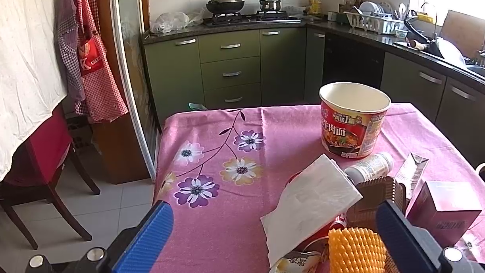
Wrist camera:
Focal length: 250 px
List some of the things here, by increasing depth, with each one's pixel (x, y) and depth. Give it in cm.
- pink box: [447, 210]; 22.4 cm
- red can: [317, 241]; 23.9 cm
- brown plastic tray: [362, 214]; 24.8 cm
- white paper napkin: [322, 191]; 27.6 cm
- white plastic bottle: [375, 166]; 35.3 cm
- instant noodle cup: [353, 114]; 38.1 cm
- white dish rack: [382, 23]; 139.8 cm

